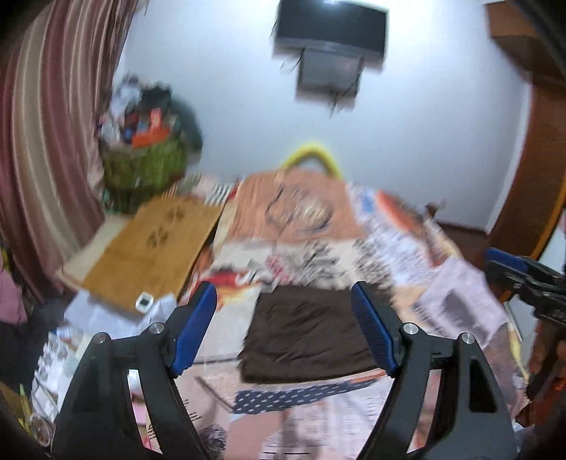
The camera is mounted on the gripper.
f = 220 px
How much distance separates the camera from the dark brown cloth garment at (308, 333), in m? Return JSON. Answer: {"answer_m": 0.319}
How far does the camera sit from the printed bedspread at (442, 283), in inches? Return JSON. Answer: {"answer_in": 16.9}
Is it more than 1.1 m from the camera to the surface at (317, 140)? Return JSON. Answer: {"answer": true}
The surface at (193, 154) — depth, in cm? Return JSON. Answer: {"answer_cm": 159.6}
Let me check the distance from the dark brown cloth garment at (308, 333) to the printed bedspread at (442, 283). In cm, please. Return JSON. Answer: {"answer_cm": 37.8}
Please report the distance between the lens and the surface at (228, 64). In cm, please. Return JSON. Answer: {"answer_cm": 118.3}
